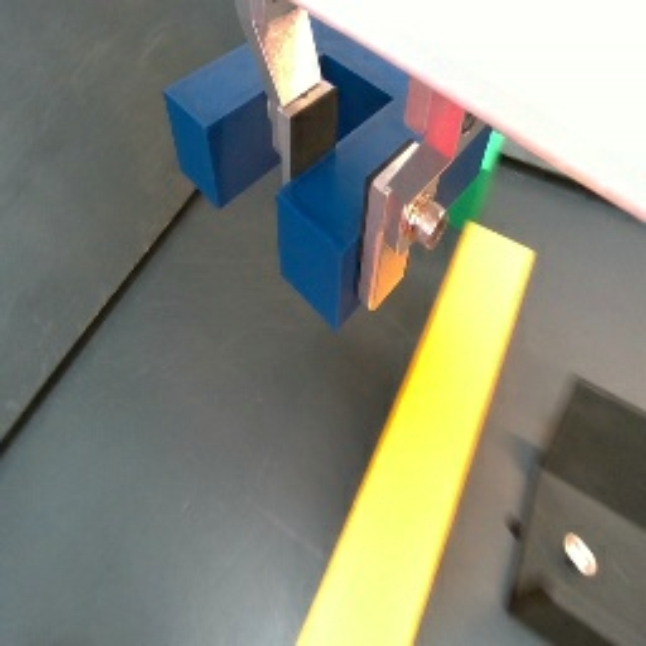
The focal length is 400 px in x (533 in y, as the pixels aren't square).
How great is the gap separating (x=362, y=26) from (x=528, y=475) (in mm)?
198

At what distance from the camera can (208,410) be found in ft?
0.782

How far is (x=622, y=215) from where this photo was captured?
282mm

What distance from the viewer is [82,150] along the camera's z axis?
262 millimetres

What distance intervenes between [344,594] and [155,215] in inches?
9.21

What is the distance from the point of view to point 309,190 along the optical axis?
0.478ft

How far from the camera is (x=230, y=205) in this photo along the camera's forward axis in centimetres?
31.1

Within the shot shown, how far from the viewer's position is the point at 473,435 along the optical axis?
0.183 metres

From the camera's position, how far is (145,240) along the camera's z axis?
286mm

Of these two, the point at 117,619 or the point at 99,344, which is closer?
the point at 117,619

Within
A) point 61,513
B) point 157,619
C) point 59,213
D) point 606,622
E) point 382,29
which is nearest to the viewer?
point 382,29

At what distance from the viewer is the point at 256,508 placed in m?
0.212

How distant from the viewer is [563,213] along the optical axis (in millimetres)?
286

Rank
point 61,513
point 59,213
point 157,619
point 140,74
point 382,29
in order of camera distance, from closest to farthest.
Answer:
point 382,29, point 157,619, point 61,513, point 59,213, point 140,74

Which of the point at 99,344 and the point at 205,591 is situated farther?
the point at 99,344

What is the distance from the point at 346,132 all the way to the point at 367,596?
16.4 centimetres

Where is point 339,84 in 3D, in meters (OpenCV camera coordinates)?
(0.012, -0.089, 0.194)

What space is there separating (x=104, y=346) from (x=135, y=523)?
96 millimetres

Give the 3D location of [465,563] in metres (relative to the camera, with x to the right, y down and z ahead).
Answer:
(0.074, 0.089, 0.194)

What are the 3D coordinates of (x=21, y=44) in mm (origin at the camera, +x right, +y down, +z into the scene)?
(-181, -130, 241)

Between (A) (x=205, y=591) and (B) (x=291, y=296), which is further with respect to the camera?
(B) (x=291, y=296)

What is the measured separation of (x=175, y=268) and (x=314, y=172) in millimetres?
171

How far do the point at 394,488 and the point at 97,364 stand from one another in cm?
20.0
